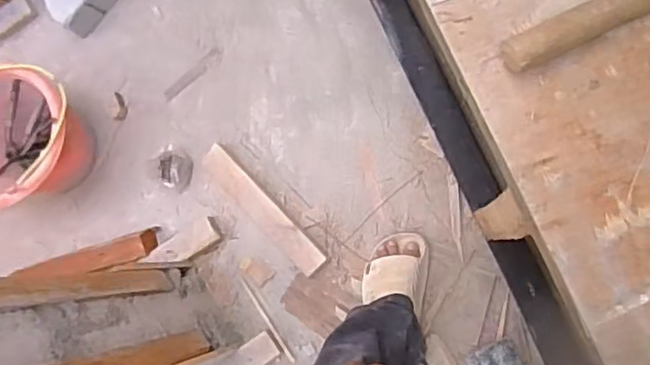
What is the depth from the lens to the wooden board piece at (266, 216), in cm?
128.0
